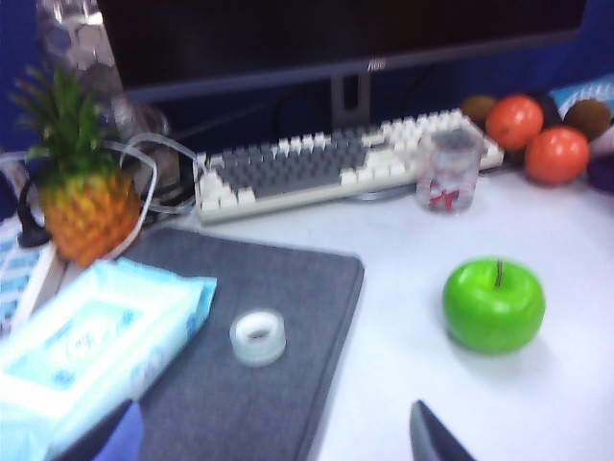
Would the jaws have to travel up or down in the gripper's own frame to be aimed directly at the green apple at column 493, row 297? down
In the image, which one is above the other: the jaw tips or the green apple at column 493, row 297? the green apple at column 493, row 297
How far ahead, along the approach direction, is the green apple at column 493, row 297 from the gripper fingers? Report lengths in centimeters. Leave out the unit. 20.9
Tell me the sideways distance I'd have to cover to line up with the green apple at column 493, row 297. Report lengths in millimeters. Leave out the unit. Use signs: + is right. +146
